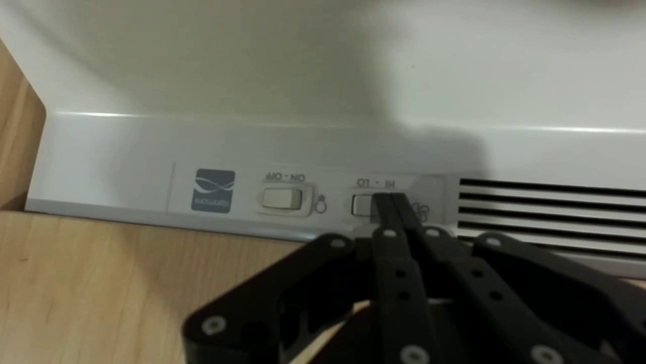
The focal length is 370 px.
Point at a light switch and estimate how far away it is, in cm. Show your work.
Pixel: (279, 197)
Endpoints: (263, 198), (302, 198)
Apparent size = 302 - 263 = 39 px
Physical size ~ 2.1 cm
Depth = focal length * physical size / apparent size = 370 * 2.1 / 39 = 19.9 cm
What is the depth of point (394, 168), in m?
0.180
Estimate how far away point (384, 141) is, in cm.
18.3
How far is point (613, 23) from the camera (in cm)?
12.5
